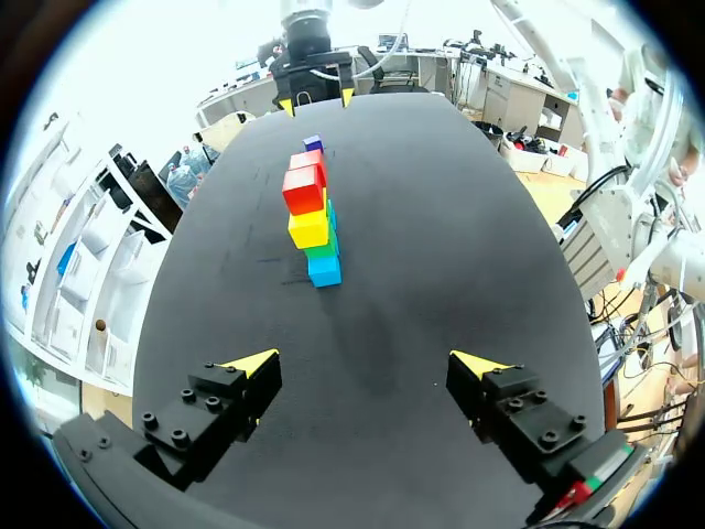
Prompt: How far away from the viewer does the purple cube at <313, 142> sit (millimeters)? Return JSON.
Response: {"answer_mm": 392}

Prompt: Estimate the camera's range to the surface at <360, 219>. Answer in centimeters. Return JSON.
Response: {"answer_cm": 31.1}

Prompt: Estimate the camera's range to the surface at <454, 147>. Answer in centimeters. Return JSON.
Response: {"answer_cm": 39.3}

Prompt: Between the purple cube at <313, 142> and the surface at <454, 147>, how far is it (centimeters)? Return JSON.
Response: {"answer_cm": 27.9}

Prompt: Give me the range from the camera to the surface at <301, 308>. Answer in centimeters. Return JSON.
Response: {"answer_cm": 25.2}

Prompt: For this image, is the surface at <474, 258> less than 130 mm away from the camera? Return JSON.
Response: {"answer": false}

